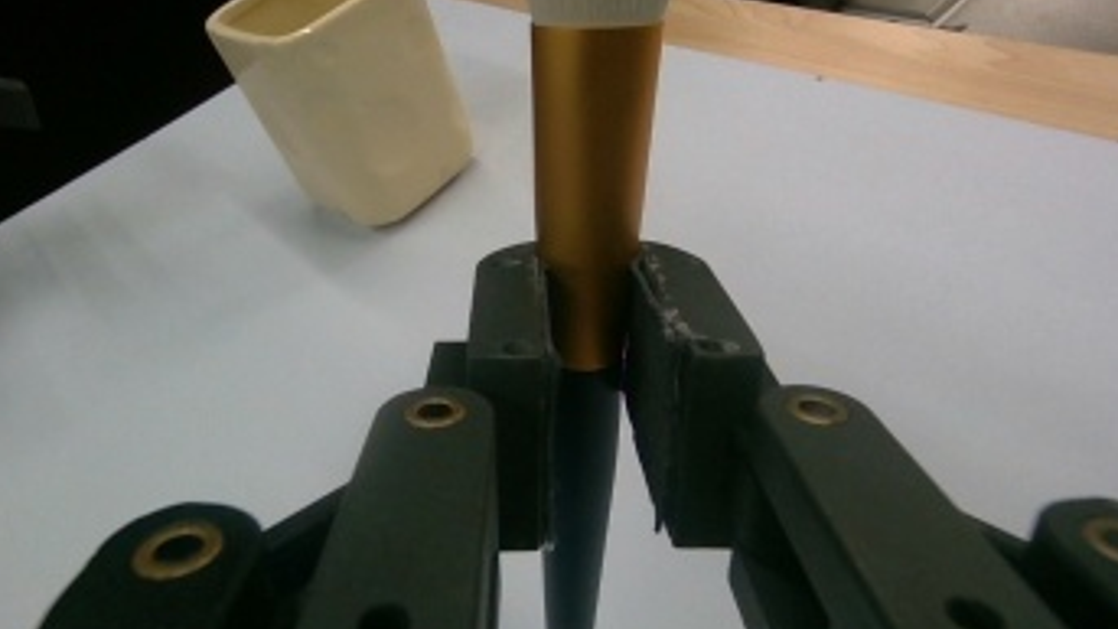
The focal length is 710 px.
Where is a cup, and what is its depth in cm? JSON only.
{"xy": [324, 37], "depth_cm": 29.9}
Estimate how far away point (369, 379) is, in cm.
30.5
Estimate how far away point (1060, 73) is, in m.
0.369
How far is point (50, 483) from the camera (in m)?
0.310
